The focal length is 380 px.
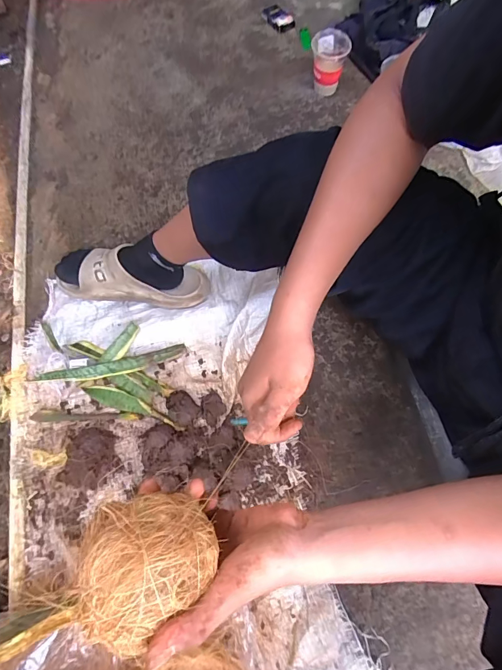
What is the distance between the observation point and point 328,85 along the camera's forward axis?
1020 mm

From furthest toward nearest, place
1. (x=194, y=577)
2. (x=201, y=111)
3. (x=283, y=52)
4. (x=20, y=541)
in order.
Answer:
(x=283, y=52) → (x=201, y=111) → (x=20, y=541) → (x=194, y=577)

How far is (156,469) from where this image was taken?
63.1cm

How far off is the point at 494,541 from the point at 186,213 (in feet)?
1.825

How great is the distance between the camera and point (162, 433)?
0.653 metres

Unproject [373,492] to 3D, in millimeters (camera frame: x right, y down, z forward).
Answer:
(205, 262, 626)

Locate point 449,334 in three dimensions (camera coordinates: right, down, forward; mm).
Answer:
(230, -1, 432)

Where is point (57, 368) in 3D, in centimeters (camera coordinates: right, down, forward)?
(-35.1, 6.2, 71.9)

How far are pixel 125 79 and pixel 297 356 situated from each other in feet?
3.505

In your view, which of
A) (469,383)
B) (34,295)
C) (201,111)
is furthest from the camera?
(201,111)

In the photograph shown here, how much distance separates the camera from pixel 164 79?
1067 millimetres

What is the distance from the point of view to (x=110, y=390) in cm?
71.9

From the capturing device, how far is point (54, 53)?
1058 mm

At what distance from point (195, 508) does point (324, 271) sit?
227 millimetres

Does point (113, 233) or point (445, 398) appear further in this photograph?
point (113, 233)

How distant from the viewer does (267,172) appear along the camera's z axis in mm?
471

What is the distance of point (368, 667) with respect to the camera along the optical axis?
0.531 m

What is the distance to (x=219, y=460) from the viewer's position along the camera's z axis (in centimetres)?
64.3

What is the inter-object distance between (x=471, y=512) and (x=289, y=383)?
18.0 centimetres

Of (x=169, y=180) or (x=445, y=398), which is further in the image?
(x=169, y=180)

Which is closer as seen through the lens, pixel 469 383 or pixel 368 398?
pixel 469 383

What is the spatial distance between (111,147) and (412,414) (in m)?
0.927

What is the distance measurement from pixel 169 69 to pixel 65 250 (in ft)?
2.072
